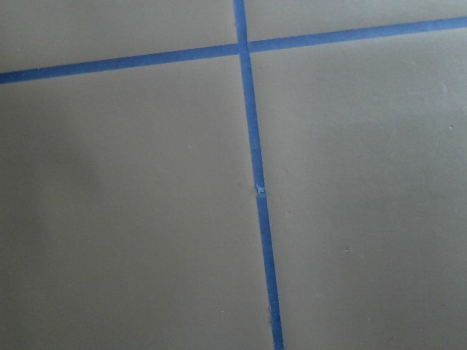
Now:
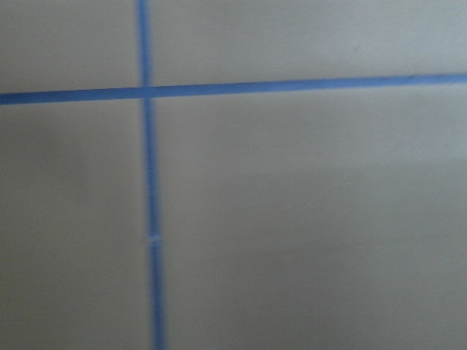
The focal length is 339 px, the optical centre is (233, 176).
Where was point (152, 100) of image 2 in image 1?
[248, 55]
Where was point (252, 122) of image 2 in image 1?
[347, 71]
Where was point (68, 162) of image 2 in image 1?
[173, 121]
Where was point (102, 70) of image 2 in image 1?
[199, 29]
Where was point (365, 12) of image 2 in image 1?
out of view
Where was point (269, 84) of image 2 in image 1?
[364, 30]
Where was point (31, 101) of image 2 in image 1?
[136, 65]
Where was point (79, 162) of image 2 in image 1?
[183, 121]
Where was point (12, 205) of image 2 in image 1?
[125, 164]
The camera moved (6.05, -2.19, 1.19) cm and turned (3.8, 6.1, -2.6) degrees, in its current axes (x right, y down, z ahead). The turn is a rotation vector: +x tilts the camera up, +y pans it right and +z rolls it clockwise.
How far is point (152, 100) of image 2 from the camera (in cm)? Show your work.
Same point in image 1: (248, 55)
Lens distortion: small
Corrected for the turn = (248, 55) rotated by (-3.8, -6.1, 2.6) degrees = (217, 80)
Shift in x = 217 - 152 = 65 px
Pixels from centre = 217 - 233 = -16 px
Depth = (focal length * move right - pixels from centre * move ahead) / shift = (339 * 6.05 - (-16) * 1.19) / 65 = (2050.95 - (-19.04)) / 65 = 2069.99 / 65 = 31.8 cm
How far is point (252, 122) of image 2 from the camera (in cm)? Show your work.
Same point in image 1: (347, 71)
Lens distortion: small
Corrected for the turn = (347, 71) rotated by (-3.8, -6.1, 2.6) degrees = (310, 102)
Shift in x = 310 - 252 = 58 px
Pixels from centre = 310 - 233 = 77 px
Depth = (focal length * move right - pixels from centre * move ahead) / shift = (339 * 6.05 - 77 * 1.19) / 58 = (2050.95 - 91.63) / 58 = 1959.32 / 58 = 33.8 cm
